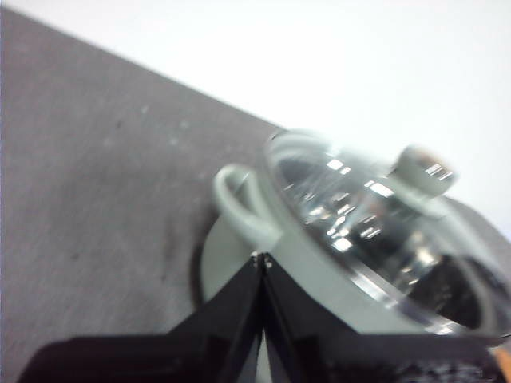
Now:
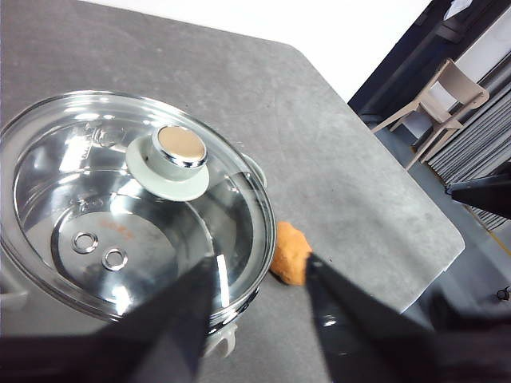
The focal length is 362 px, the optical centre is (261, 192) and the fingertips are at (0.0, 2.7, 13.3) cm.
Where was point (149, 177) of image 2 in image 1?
[396, 183]
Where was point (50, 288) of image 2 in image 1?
[313, 232]
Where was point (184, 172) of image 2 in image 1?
[430, 183]
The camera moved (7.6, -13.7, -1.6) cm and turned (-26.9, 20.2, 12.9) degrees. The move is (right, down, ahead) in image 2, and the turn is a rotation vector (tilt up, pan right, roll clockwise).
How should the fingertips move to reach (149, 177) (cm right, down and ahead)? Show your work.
Match in image 1: (396, 183)
Lens distortion: small
Without the rotation = (396, 183) rotated by (26.9, -20.2, -12.9) degrees = (244, -16)
Parallax in y = -16 - 177 = -193 px
Pixels from centre = -16 - 192 = -208 px
Depth = (focal length · move down - pixels from centre · move ahead) / parallax = (362 · (-13.7) - (-208) · (-1.6)) / (-193) = (-4959.4 - 332.8) / (-193) = -5292.2 / (-193) = 27.4 cm
Right of the camera = (x - centre x) · depth / focal length = (149 - 261) · 27.4 / 362 = -8.5 cm
Down from the camera = (y - centre y) · depth / focal length = (177 - 192) · 27.4 / 362 = -1.1 cm
Offset = (right, down, depth) - fingertips = (-8.5, -1.1, 27.4) - (0.0, 2.7, 13.3) = (-8.5, -3.8, 14.1) cm
Between the fingers? no
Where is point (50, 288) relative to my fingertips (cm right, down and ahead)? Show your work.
Match in image 1: (313, 232)
Lens distortion: small
Without the rotation = (313, 232) rotated by (26.9, -20.2, -12.9) degrees = (169, 57)
Parallax in y = 57 - 288 = -231 px
Pixels from centre = 57 - 192 = -135 px
Depth = (focal length · move down - pixels from centre · move ahead) / parallax = (362 · (-13.7) - (-135) · (-1.6)) / (-231) = (-4959.4 - 216) / (-231) = -5175.4 / (-231) = 22.4 cm
Right of the camera ≈ -12.9 cm
Down from the camera ≈ 5.9 cm
Offset = (right, down, depth) - fingertips = (-12.9, 5.9, 22.4) - (0.0, 2.7, 13.3) = (-12.9, 3.2, 9.1) cm
Between the fingers? no
